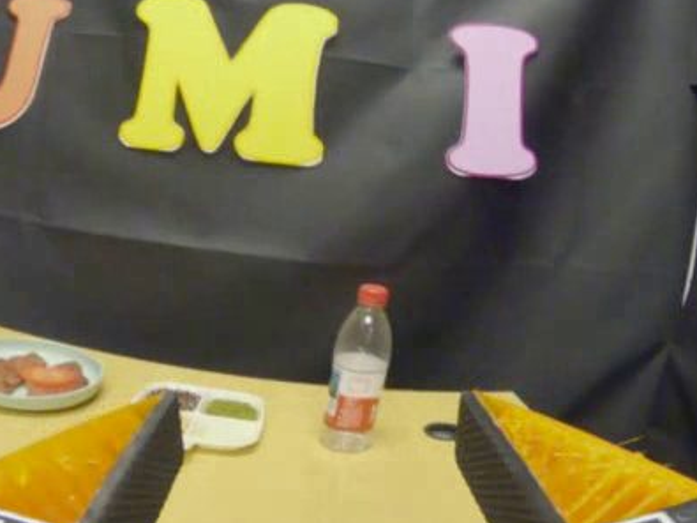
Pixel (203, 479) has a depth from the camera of 53.8cm.
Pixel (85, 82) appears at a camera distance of 87.4cm.
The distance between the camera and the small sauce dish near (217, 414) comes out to 67.5cm.
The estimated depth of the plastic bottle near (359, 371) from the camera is 61.6cm.
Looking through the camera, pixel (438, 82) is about 92.3cm away.
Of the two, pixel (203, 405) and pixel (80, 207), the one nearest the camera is pixel (203, 405).
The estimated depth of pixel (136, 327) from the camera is 94.3cm.
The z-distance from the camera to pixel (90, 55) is 86.7cm.
